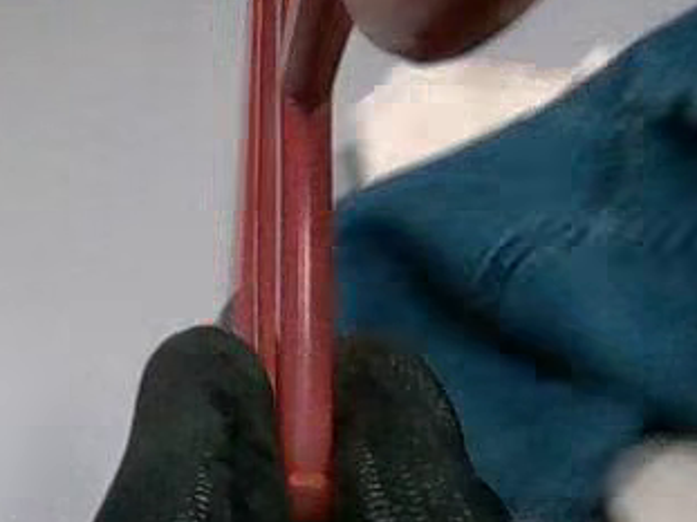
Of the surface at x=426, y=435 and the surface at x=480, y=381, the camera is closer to the surface at x=426, y=435.
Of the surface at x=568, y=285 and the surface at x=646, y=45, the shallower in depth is the surface at x=568, y=285.
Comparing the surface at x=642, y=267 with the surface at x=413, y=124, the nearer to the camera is the surface at x=642, y=267.
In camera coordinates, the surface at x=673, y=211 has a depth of 10.4 in.
